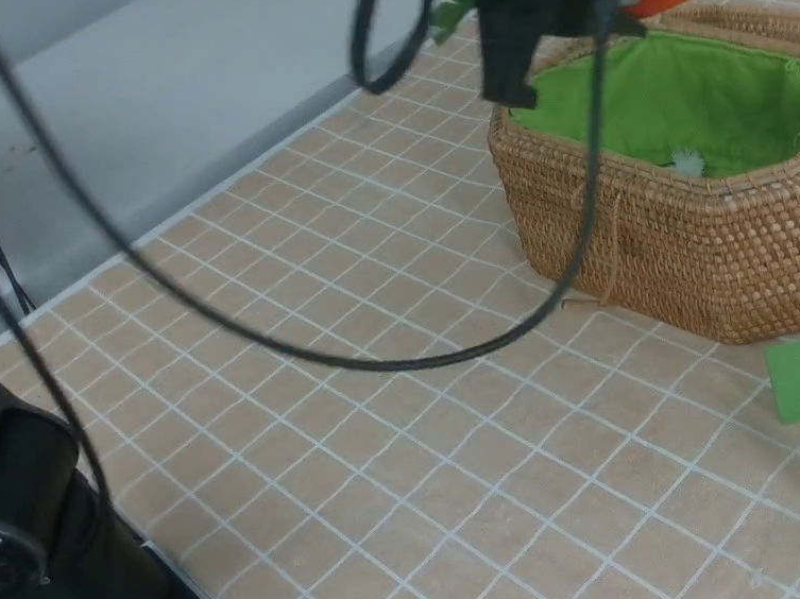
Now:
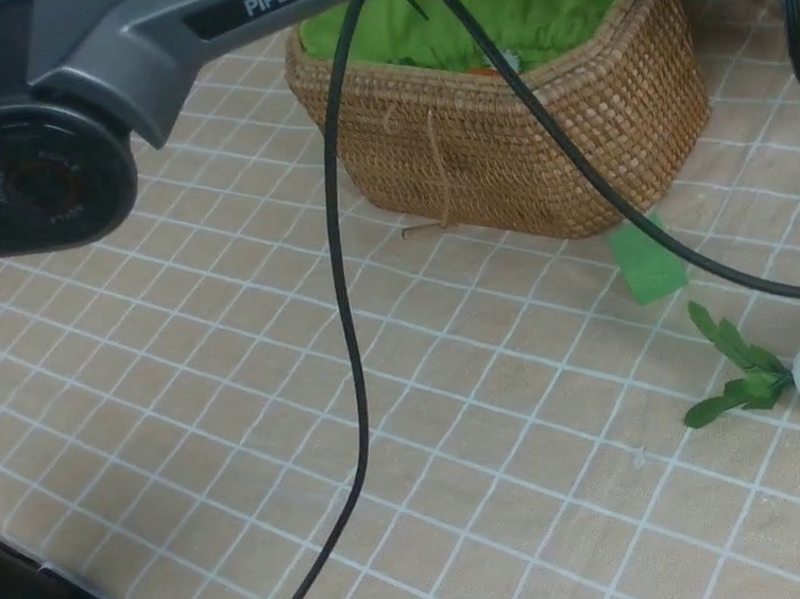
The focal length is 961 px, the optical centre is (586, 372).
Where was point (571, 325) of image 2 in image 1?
[707, 426]
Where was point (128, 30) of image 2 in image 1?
moved
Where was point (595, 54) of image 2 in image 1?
[794, 174]
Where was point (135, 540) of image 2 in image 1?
[240, 539]
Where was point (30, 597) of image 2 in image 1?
[133, 571]
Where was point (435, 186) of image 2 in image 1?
[601, 265]
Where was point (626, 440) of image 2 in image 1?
[745, 557]
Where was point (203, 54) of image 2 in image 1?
moved
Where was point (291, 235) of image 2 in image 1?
[451, 282]
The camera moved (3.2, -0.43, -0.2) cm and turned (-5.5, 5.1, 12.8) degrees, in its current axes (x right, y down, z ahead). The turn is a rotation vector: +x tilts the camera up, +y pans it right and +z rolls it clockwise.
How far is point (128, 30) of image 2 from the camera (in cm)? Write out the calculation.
Same point in image 1: it moved, so can't triangulate
Depth by eye ≈ 34.8 cm
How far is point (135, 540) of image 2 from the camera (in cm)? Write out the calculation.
Same point in image 1: (240, 539)
Lens distortion: small
With the camera's turn undone = (240, 539) rotated by (5.5, -5.1, -12.8) degrees = (184, 533)
Shift in x = 184 - 135 = 49 px
Pixels from centre = 184 - 586 = -402 px
Depth = (focal length · move right - pixels from centre · move ahead) / shift = (961 · 3.2 - (-402) · (-0.2)) / 49 = (3075.2 - 80.4) / 49 = 2994.8 / 49 = 61.1 cm
